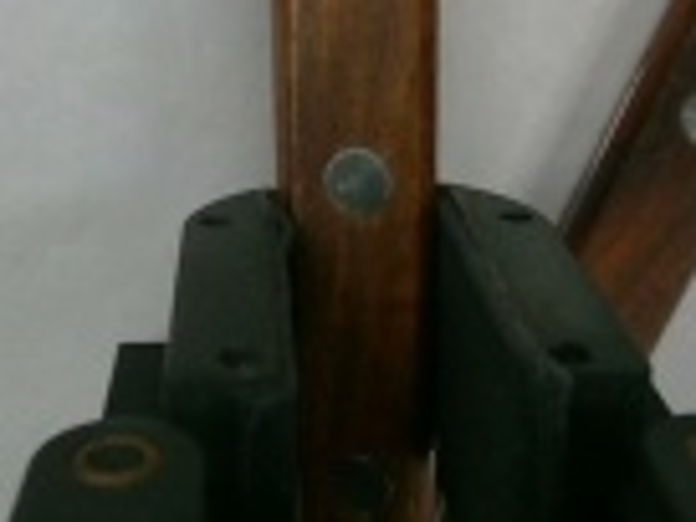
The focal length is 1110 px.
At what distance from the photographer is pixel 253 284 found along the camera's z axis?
0.264 ft

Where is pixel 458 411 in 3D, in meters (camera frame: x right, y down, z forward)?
(0.008, 0.011, 0.085)

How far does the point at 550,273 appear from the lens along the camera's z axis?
8.2 centimetres

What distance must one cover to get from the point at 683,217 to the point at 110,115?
59 mm

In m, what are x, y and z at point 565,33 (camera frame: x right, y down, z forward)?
(0.023, -0.025, 0.120)

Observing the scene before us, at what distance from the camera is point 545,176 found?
121 millimetres

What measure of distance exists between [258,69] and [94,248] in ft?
0.08

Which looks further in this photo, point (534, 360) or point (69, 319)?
point (69, 319)

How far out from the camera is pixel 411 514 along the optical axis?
0.09 metres

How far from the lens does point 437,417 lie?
3.55 inches

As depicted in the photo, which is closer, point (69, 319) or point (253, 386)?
point (253, 386)

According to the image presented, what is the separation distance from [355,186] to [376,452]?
0.070ft

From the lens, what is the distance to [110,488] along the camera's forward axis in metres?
0.06

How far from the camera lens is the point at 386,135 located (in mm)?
86

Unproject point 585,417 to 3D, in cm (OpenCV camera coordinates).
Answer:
(1.5, 1.0, 7.0)

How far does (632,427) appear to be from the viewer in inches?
2.83

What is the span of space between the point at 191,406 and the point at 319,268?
21mm

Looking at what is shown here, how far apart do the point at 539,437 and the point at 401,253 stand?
0.85 inches

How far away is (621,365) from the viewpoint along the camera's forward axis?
7.1cm

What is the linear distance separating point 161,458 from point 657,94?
6.9 cm
